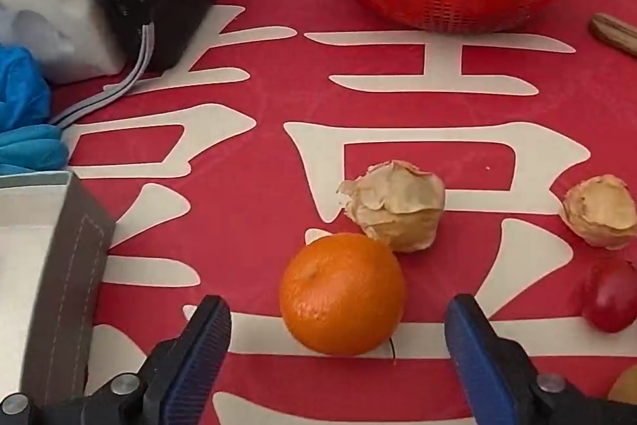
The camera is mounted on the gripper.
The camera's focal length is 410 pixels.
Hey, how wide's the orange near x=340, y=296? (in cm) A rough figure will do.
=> 3 cm.
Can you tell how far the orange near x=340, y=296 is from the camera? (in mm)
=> 101 mm.
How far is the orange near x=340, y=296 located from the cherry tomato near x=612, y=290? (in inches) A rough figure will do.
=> 3 in.
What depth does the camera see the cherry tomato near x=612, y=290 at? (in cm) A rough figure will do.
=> 10 cm.
